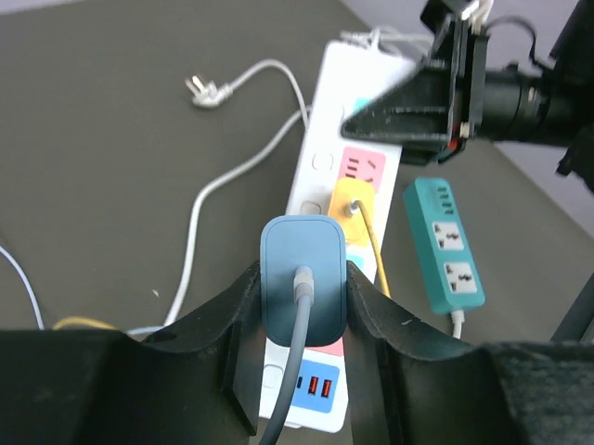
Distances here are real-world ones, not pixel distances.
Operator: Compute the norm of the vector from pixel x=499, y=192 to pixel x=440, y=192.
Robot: 5.4 inches
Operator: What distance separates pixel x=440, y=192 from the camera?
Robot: 17.1 inches
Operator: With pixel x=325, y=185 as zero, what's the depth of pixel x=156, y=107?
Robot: 5.7 inches
